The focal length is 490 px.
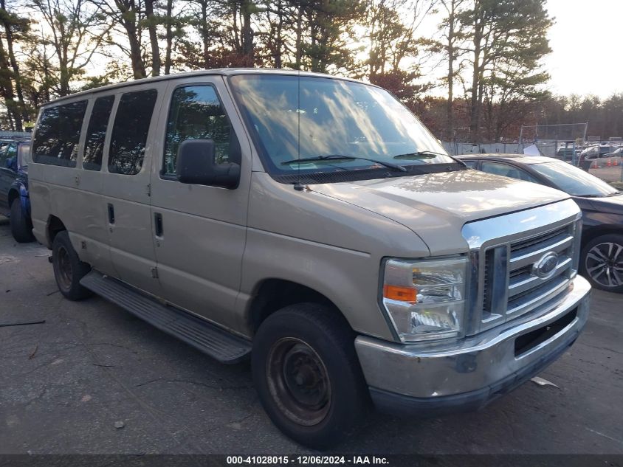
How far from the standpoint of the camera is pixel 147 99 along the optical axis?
13.2ft

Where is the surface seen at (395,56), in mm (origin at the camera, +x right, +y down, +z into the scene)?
(4699, -9936, 27582)

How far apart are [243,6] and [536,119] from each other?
29.9 meters

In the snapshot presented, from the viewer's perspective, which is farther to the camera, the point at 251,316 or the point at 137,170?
the point at 137,170

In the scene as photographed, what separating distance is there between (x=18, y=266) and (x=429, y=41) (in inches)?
1080

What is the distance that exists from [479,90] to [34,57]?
2778 centimetres

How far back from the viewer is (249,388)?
3648 millimetres

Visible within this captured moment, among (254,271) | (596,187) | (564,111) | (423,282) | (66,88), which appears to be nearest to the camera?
(423,282)

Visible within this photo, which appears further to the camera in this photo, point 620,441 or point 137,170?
point 137,170

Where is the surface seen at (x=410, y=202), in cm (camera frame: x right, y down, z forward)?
(53, -16, 261)

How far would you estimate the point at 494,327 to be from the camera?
2.50 meters

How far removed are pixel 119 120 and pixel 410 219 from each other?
3102mm

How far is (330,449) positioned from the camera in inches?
112

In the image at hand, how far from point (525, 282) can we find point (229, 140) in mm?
1975

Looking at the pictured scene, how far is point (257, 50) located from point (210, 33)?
2317 millimetres

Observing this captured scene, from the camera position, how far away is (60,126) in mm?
5525

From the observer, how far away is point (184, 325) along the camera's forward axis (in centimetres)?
373

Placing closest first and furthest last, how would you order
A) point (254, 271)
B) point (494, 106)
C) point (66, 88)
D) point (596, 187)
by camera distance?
point (254, 271) → point (596, 187) → point (66, 88) → point (494, 106)

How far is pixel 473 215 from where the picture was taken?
2463 millimetres

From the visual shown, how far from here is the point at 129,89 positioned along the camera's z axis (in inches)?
170

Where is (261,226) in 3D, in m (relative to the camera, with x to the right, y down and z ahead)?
(-0.30, -0.04, 2.92)

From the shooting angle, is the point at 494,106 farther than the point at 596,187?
Yes

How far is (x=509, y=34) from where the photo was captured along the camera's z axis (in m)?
29.7
